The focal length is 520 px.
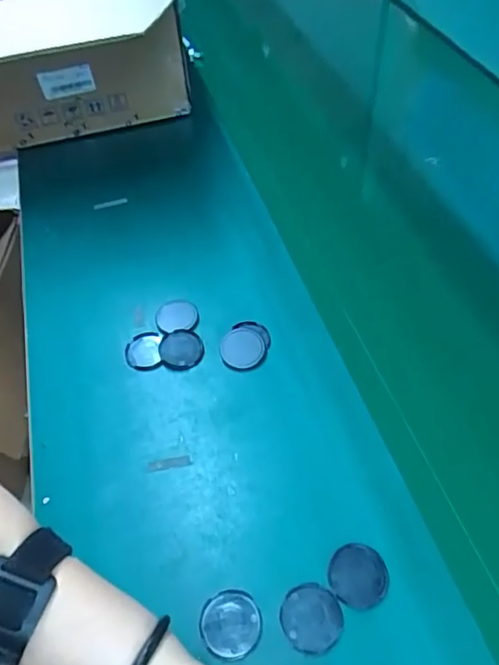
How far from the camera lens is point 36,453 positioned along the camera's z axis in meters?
0.553

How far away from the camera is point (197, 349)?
0.610 metres

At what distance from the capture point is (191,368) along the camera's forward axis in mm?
597

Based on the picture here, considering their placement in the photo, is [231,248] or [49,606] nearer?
[49,606]

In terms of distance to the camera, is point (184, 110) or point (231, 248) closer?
point (231, 248)

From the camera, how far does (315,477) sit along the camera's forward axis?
528mm

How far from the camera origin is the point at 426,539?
481 mm

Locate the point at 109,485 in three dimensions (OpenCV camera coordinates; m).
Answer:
(-0.140, 0.152, 0.520)

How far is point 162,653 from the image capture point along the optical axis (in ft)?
0.875

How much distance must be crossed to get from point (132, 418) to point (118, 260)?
0.955 ft

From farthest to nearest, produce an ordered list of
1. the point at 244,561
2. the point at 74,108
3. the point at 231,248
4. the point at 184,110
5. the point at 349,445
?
the point at 184,110
the point at 74,108
the point at 231,248
the point at 349,445
the point at 244,561

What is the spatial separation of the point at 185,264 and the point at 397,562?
473 millimetres

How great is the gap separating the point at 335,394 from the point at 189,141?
0.563 m

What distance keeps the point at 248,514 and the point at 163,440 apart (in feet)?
0.378

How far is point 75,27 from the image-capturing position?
2.661 ft

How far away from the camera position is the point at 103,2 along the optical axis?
2.513ft

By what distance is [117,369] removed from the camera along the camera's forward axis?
1.981 feet

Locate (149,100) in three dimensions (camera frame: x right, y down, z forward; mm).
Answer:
(-181, -421, 948)

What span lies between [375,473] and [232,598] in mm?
181

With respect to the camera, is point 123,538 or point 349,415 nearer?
point 123,538

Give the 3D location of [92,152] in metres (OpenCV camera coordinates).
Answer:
(-0.269, -0.309, 0.896)

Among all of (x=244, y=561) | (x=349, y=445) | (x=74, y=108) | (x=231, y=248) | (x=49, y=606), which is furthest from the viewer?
(x=74, y=108)

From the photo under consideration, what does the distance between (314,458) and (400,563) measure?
12.5cm
